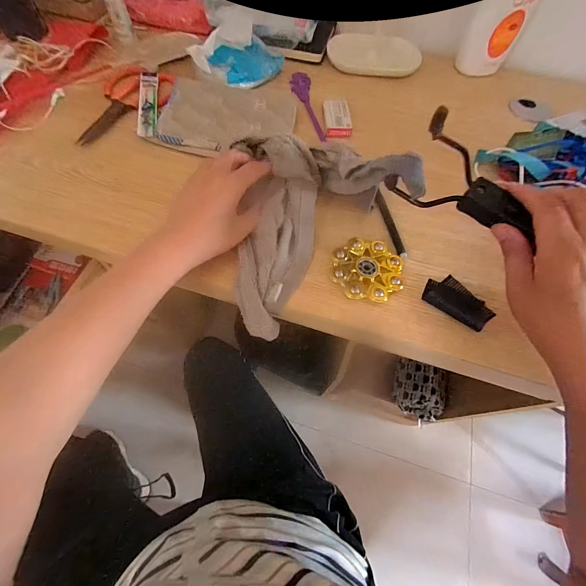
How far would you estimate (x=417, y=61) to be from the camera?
1.646 ft

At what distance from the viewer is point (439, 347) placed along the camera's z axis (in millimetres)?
289

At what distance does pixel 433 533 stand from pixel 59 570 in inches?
37.10

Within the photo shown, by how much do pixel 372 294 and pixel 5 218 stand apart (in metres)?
0.451

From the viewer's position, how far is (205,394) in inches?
20.82

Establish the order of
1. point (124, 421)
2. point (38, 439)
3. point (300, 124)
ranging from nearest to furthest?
point (38, 439) < point (300, 124) < point (124, 421)

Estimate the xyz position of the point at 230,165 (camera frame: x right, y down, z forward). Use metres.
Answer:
(-0.062, -0.127, 0.287)

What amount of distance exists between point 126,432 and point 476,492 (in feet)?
3.865

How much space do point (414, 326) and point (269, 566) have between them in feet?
0.889

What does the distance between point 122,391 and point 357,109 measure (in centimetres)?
117.5

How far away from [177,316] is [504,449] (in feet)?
3.896

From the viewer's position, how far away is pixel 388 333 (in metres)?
0.296

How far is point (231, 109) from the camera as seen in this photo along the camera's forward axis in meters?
0.423

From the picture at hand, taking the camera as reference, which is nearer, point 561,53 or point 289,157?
point 289,157

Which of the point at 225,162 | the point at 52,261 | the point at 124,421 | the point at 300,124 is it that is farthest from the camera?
the point at 124,421

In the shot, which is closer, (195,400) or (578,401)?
(578,401)

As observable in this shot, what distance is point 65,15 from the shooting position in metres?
0.501

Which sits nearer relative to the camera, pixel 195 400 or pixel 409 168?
pixel 409 168

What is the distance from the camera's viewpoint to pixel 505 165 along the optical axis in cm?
38.1

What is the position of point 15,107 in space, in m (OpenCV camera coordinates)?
(-0.388, -0.260, 0.403)

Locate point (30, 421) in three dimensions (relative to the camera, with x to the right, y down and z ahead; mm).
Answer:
(-185, 91, 203)

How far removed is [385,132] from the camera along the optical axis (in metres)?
0.514

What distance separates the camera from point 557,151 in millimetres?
381
